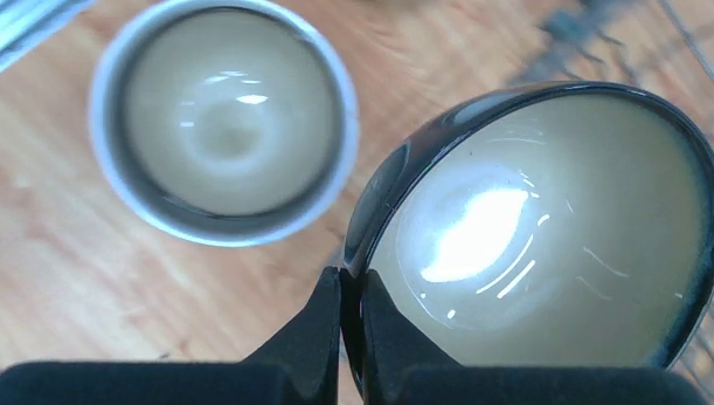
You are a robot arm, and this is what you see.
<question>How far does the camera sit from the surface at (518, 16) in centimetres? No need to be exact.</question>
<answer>~46 cm</answer>
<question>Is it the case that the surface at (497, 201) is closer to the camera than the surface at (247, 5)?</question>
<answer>yep</answer>
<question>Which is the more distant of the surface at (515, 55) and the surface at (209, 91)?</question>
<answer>the surface at (515, 55)</answer>
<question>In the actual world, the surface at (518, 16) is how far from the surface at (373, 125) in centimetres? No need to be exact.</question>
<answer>~17 cm</answer>
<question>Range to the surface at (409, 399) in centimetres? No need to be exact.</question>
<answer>~4 cm</answer>
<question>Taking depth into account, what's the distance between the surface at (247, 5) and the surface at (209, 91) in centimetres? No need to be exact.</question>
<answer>~6 cm</answer>
